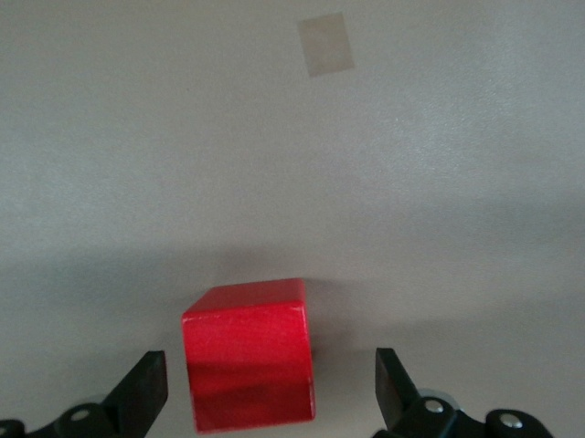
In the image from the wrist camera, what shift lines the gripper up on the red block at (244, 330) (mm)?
left 10 mm / up 22 mm
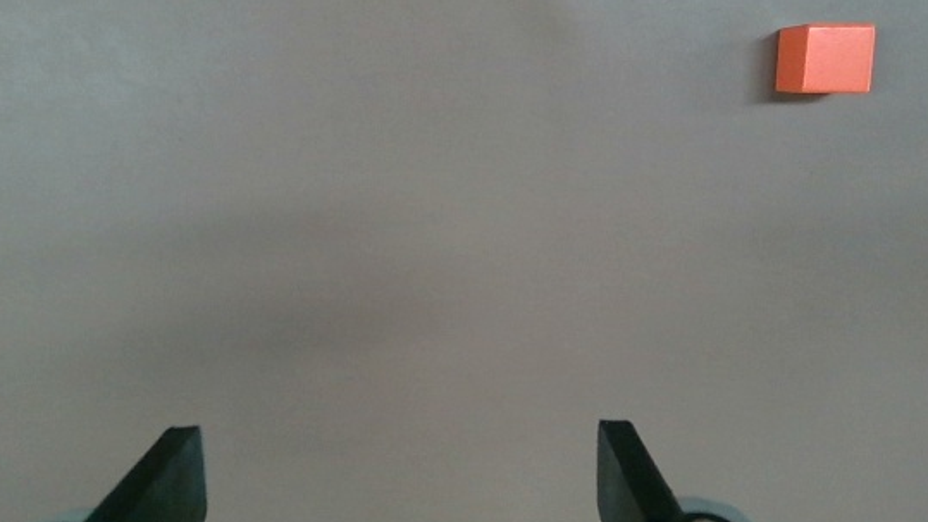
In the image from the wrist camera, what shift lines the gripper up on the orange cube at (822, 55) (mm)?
right 281 mm / up 126 mm
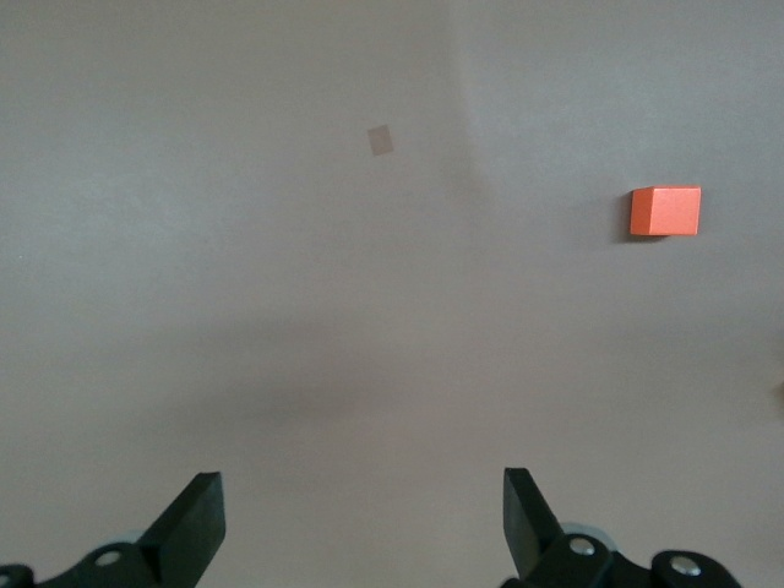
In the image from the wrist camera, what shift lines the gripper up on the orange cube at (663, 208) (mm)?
right 281 mm / up 126 mm
